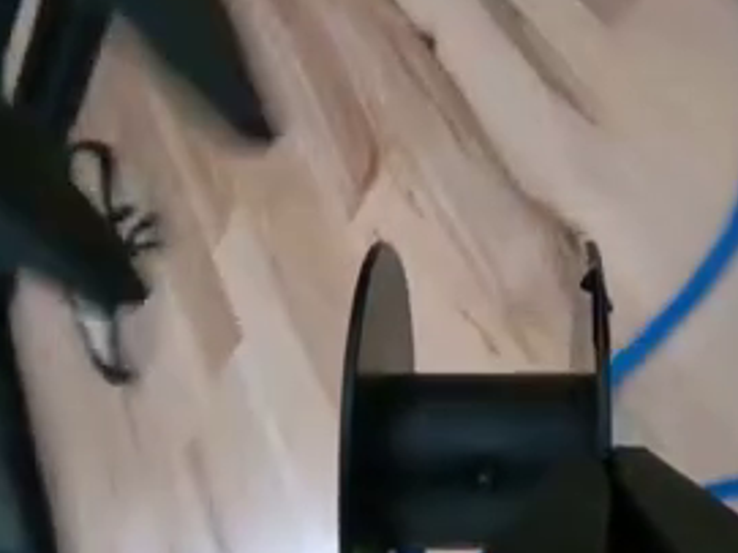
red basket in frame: no
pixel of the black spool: (475, 456)
